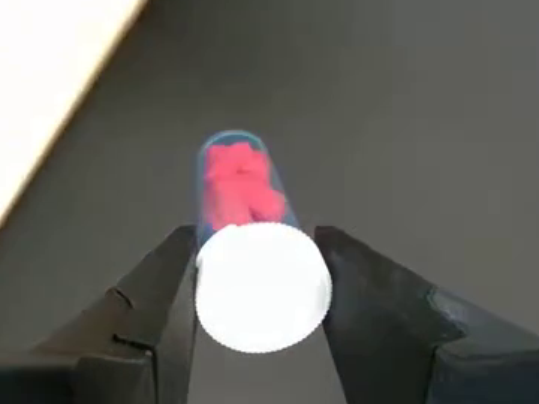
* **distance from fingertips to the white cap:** 22 millimetres
